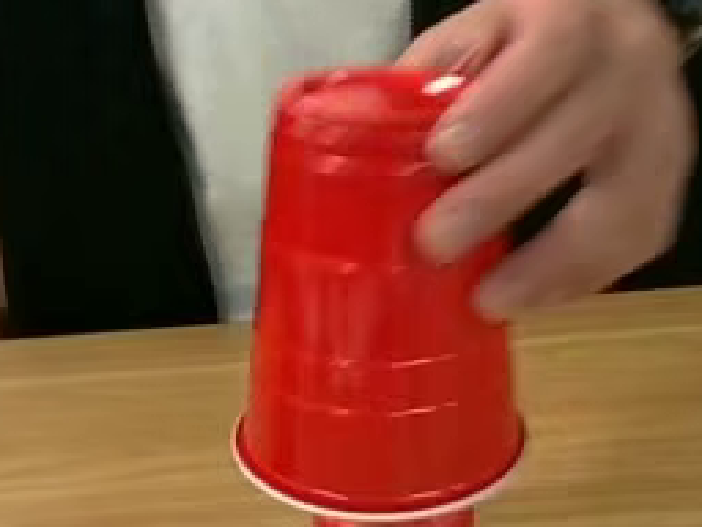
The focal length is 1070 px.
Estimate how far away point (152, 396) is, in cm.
57.5
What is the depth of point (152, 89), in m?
0.643
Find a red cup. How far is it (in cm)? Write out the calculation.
Position in the image: (379, 418)
Opposite edges: (256, 313), (509, 343)
Span in the image = √((509 − 256)² + (343 − 313)²) = 255 px
Physical span ≈ 7.3 cm
Distance from the camera = focal length × physical span ÷ span in the image = 1070 × 7.3 ÷ 255 = 30.6 cm
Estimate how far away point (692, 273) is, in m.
0.785
